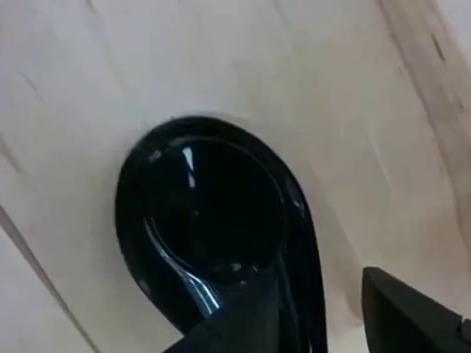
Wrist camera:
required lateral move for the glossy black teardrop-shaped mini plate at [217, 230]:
Left
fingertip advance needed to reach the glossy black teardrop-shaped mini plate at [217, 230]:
0.011 meters
